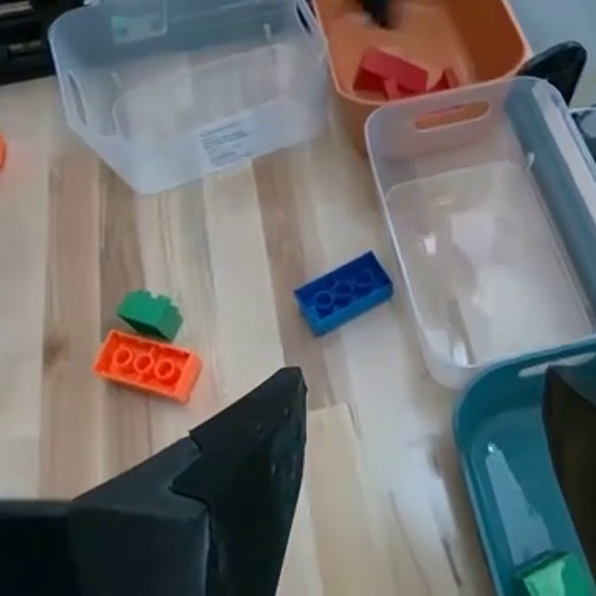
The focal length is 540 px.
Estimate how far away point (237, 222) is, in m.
0.436
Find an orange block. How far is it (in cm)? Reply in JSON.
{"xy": [151, 365], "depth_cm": 36.8}
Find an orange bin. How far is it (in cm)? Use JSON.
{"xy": [452, 33], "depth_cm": 50.4}
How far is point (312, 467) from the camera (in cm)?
35.5
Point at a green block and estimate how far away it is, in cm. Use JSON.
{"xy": [148, 312], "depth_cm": 37.4}
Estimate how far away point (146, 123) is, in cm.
48.0
